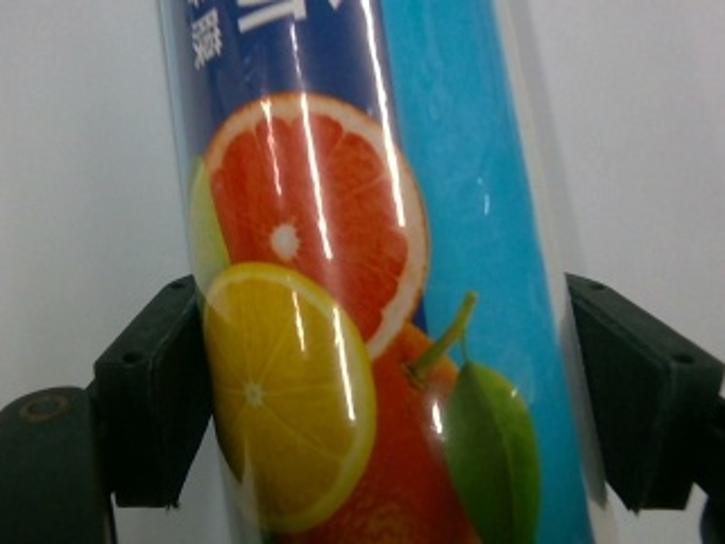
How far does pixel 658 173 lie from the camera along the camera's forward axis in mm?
128

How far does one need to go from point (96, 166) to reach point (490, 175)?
8.8 centimetres

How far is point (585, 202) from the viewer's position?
4.88 inches

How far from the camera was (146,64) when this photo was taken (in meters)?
0.112

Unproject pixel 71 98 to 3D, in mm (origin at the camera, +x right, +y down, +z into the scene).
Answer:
(-67, -40, 109)

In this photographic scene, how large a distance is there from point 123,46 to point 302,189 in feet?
0.263

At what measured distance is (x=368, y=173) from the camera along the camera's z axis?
63 mm

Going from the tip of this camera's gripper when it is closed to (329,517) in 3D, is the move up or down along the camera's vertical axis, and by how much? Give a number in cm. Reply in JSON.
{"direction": "down", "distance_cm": 2.5}

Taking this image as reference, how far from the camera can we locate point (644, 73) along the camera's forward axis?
0.131m

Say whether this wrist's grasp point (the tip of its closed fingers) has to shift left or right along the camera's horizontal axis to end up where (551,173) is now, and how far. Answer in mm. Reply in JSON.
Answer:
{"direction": "right", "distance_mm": 44}

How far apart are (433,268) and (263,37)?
3.8 cm

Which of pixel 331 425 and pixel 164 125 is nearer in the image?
pixel 331 425

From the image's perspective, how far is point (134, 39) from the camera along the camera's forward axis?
11.2cm

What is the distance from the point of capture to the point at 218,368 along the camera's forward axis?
0.224 feet

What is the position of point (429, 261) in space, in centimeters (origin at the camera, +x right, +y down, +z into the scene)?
(0.8, -0.1, 6.3)

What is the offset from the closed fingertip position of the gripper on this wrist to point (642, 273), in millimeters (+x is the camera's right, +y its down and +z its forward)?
(66, -6, 11)

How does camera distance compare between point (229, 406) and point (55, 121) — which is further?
point (55, 121)

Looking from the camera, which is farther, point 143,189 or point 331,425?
point 143,189

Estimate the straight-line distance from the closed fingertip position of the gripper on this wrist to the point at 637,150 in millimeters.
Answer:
78

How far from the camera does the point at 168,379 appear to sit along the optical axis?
6.8cm

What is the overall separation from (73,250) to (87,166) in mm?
19

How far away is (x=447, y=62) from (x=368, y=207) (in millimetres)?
22

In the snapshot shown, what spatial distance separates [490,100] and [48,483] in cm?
7.0

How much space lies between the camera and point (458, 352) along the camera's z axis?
0.207 ft

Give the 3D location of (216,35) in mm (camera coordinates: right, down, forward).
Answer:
(-20, -33, 66)
